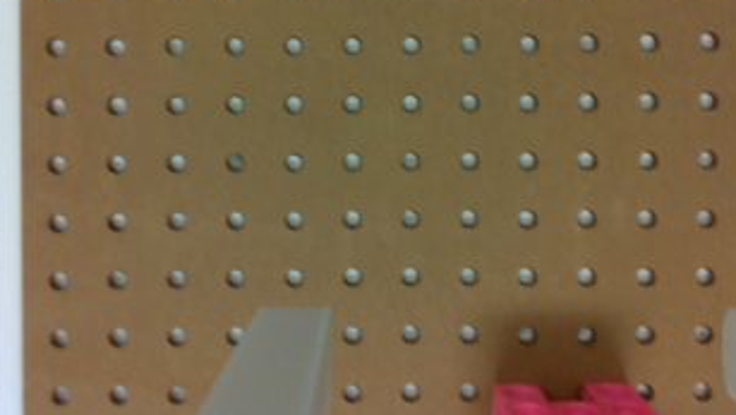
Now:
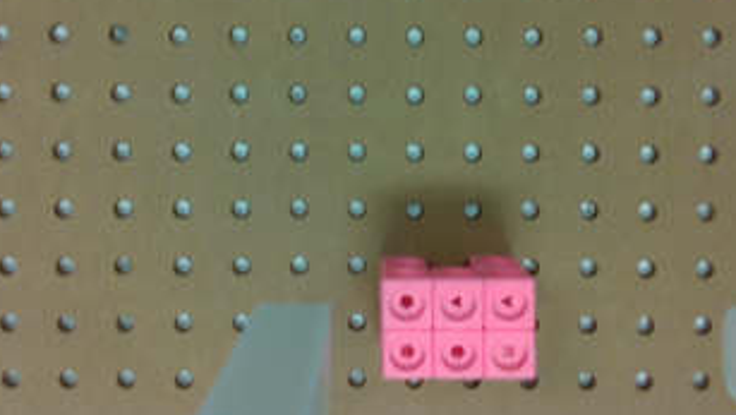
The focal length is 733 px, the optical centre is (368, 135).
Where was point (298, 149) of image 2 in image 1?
[410, 274]
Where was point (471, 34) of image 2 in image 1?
[584, 158]
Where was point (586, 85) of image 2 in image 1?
[700, 208]
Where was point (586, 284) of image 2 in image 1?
[700, 408]
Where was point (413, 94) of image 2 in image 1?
[526, 218]
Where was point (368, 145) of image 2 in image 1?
[480, 269]
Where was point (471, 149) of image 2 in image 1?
[584, 274]
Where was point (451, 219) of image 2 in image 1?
[565, 344]
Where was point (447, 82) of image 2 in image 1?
[560, 207]
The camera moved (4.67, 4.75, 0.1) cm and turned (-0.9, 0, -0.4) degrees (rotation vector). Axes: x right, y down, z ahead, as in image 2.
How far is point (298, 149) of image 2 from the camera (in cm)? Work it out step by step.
In image 1: (410, 274)
Lens distortion: small
Without the rotation = (410, 274) rotated by (0.9, 0, 0.4) degrees = (409, 262)
Disparity in y = 262 − 149 = 113 px
Pixels from centre = 262 − 135 = 127 px
Depth = (focal length × move down − pixels from centre × move ahead) / disparity = (733 × 4.75 − 127 × 0.1) / 113 = (3481.75 − 12.7) / 113 = 3469.05 / 113 = 30.7 cm
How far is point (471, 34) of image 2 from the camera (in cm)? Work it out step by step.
In image 1: (584, 158)
Lens distortion: small
Without the rotation = (584, 158) rotated by (0.9, 0, 0.4) degrees = (584, 148)
Disparity in y = 148 − 34 = 114 px
Pixels from centre = 148 − 135 = 13 px
Depth = (focal length × move down − pixels from centre × move ahead) / disparity = (733 × 4.75 − 13 × 0.1) / 114 = (3481.75 − 1.3) / 114 = 3480.45 / 114 = 30.5 cm
